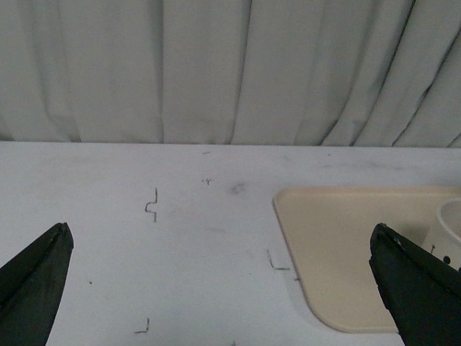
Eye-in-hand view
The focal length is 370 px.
Input: Seen from my wrist camera, is the mug at x=449, y=242 above or below my line, and how far?
Output: Down 183 mm.
Input: By how much should the gripper move forward to bring its tips level with the mug at x=449, y=242?
Output: About 180 mm.
Input: distance left right from fingers to the mug at x=449, y=242?
Output: Right 250 mm.
